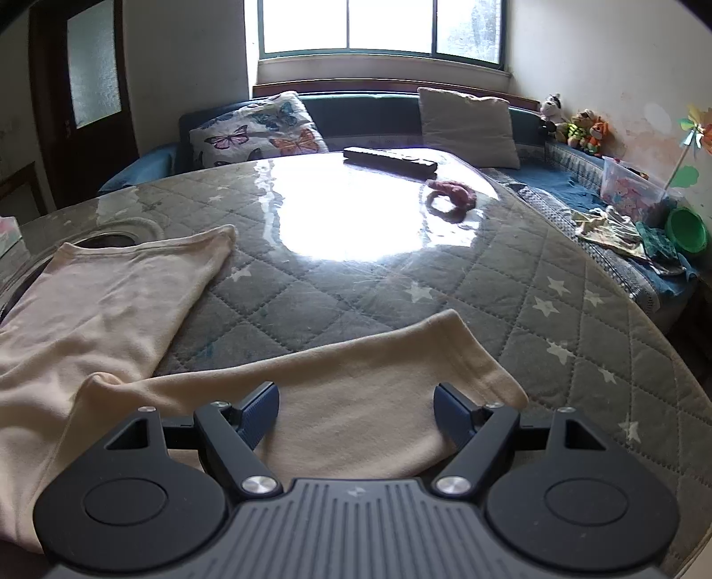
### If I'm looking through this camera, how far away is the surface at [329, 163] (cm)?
50.4 centimeters

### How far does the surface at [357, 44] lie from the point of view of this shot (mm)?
1957 millimeters

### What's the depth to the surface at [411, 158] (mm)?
471 millimeters

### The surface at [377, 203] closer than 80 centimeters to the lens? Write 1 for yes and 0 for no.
1

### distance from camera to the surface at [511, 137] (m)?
1.621 meters

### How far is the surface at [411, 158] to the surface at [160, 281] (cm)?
39.6 centimeters

